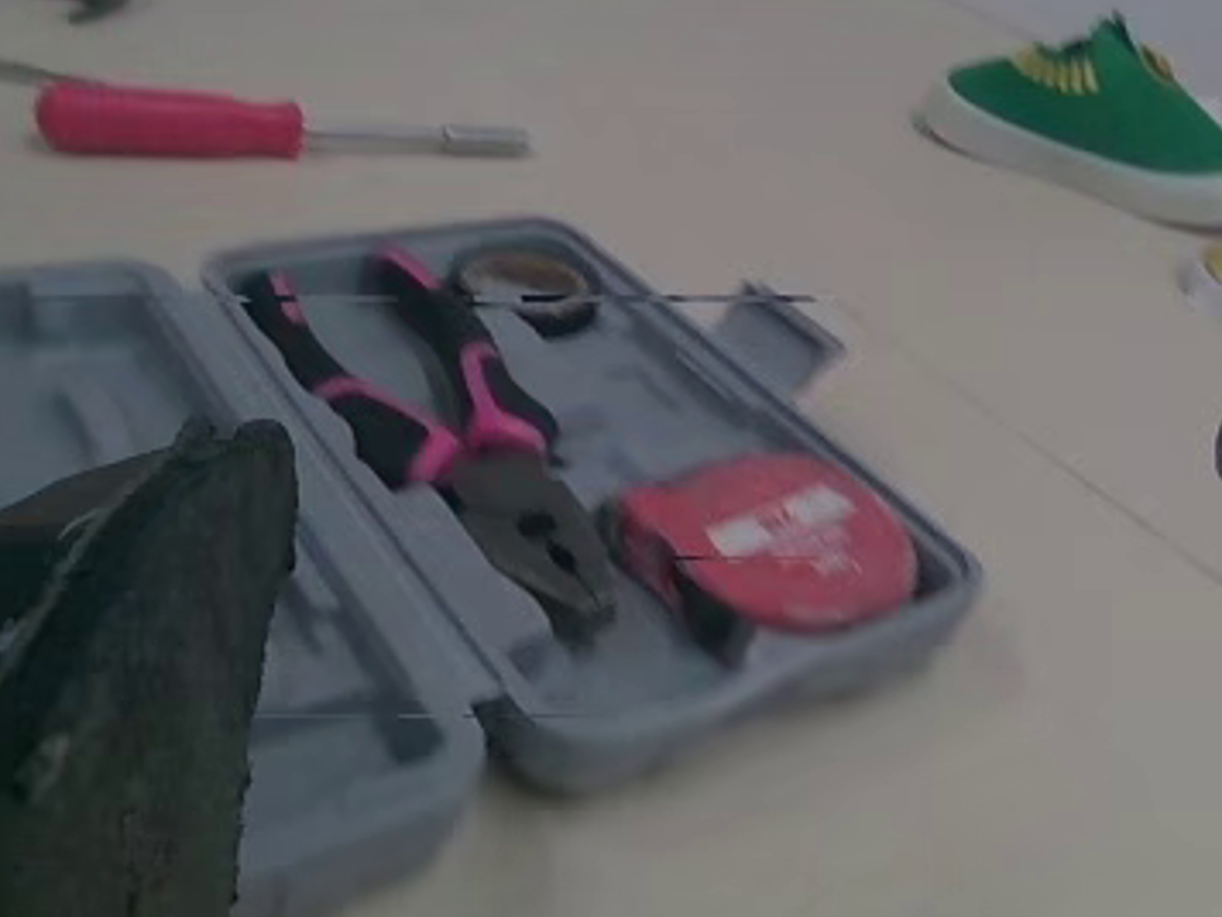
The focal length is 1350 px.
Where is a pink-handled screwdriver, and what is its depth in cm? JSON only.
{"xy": [90, 118], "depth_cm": 44.3}
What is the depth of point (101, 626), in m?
0.066
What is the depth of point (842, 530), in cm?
30.1
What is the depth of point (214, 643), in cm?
8.2
